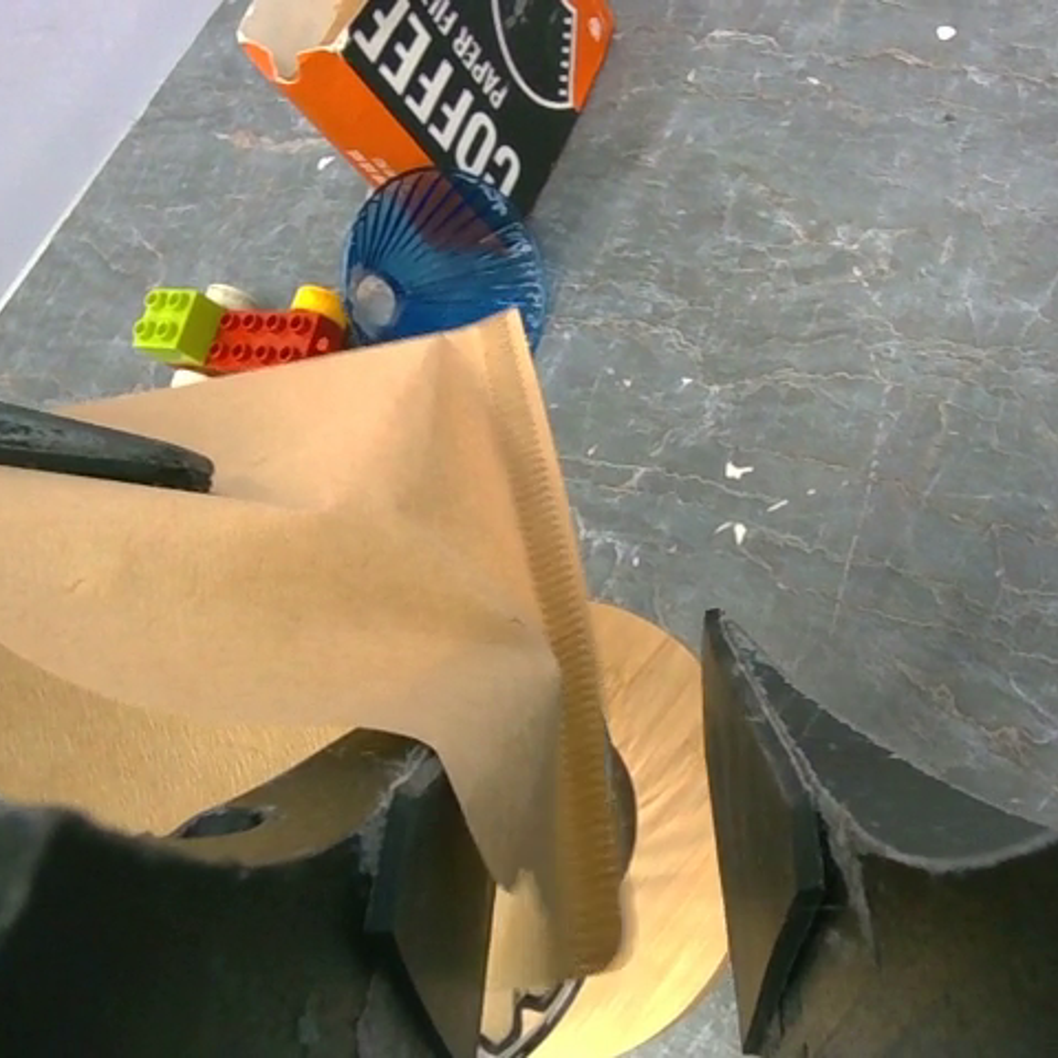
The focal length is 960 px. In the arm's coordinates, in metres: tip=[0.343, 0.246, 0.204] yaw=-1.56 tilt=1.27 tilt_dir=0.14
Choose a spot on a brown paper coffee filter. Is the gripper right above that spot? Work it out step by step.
Brown paper coffee filter: pixel (344, 594)
Going straight down, the gripper lands at: (607, 639)
Offset right in the image ≈ -0.016 m
Offset up in the image ≈ -0.003 m
Image right, in the arm's axes = (cos(yaw), sin(yaw)) = (cos(-1.56), sin(-1.56)) = (0.011, -1.000)
Image up, in the arm's axes = (-sin(yaw), cos(yaw)) = (1.000, 0.011)
Move = offset right · image right + offset up · image up = -0.016 · (0.011, -1.000) + (-0.003) · (1.000, 0.011) = (-0.003, 0.016) m
Target = tip + move = (0.343, 0.246) + (-0.003, 0.016) = (0.340, 0.262) m
Distance to move = √((-0.003)² + 0.016²) = 0.016 m
Lined up (within 0.02 m)? 0.016 < 0.02, so yes
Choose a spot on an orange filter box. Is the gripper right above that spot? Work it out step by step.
Orange filter box: pixel (437, 82)
Going straight down, the gripper lands at: (607, 639)
Offset right in the image ≈ -0.119 m
Offset up in the image ≈ 0.260 m
Image right, in the arm's axes = (cos(yaw), sin(yaw)) = (cos(-1.56), sin(-1.56)) = (0.011, -1.000)
Image up, in the arm's axes = (-sin(yaw), cos(yaw)) = (1.000, 0.011)
Move = offset right · image right + offset up · image up = -0.119 · (0.011, -1.000) + 0.260 · (1.000, 0.011) = (0.259, 0.122) m
Target = tip + move = (0.343, 0.246) + (0.259, 0.122) = (0.602, 0.368) m
Distance to move = √(0.259² + 0.122²) = 0.286 m
Lined up (within 0.02 m)? 0.286 ≥ 0.02, so no
